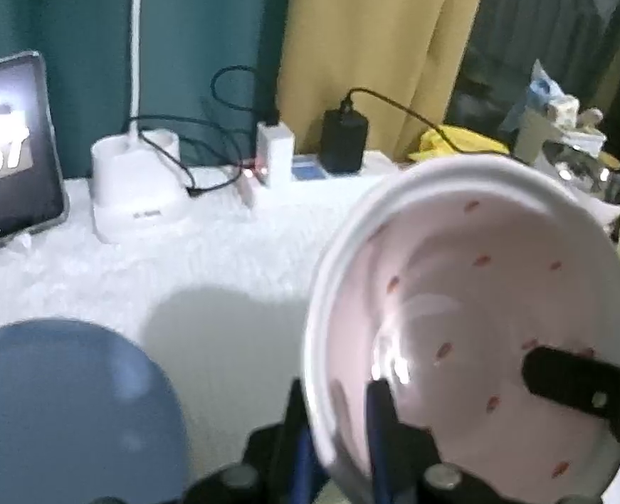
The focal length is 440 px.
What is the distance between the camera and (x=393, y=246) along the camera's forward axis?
0.476 ft

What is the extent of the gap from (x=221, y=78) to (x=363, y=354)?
1.282 ft

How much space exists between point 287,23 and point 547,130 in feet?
1.147

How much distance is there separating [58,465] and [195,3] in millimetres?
410

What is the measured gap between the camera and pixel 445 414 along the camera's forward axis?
14.8cm

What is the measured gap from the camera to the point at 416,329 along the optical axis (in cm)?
15.9

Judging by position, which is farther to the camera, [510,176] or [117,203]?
[117,203]

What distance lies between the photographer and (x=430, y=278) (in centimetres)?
15.9

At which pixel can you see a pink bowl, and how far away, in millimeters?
[484, 324], 160 millimeters

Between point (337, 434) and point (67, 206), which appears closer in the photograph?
point (337, 434)

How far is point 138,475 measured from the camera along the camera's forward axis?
202 mm

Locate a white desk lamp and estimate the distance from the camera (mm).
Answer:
(139, 189), 403 mm

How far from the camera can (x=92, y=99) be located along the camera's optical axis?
1.275ft

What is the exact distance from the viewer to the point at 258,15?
0.432 meters

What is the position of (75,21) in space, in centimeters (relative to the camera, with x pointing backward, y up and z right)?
(-33.6, 22.5, -22.8)

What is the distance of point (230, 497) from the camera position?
0.070 meters

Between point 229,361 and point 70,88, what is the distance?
320 mm

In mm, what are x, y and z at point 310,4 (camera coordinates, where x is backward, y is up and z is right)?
(-388, 248, -3)

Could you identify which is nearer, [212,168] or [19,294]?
[19,294]

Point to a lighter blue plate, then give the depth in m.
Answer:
(35,460), 0.199 m
